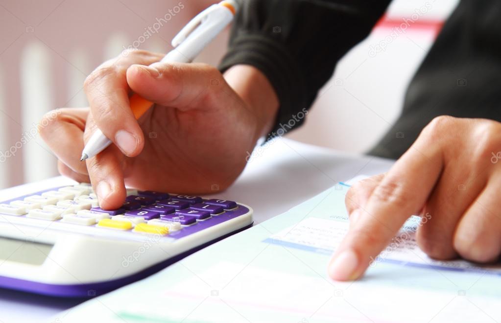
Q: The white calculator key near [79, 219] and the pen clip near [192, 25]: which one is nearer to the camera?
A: That's the white calculator key.
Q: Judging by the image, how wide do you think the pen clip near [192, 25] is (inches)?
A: 0.2in, roughly.
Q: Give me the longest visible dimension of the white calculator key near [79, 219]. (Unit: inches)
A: 0.6in or so.
